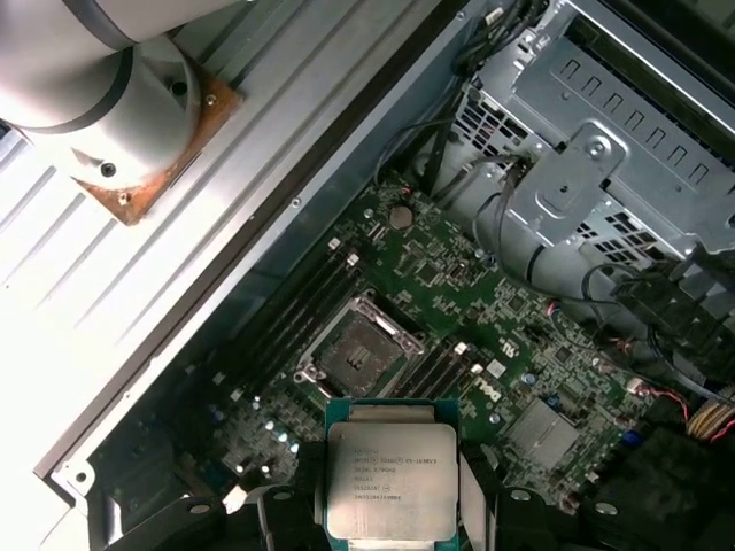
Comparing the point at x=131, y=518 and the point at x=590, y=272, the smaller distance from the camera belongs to the point at x=131, y=518.
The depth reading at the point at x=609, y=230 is 0.355 metres.
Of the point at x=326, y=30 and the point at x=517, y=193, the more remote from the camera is the point at x=326, y=30.
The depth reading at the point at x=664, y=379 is 0.376 metres.
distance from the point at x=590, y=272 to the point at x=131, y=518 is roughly 0.375 metres
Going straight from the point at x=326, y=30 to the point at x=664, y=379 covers 0.432 metres.
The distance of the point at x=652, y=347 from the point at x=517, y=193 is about 0.151 metres.
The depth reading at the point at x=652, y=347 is 0.327 metres.
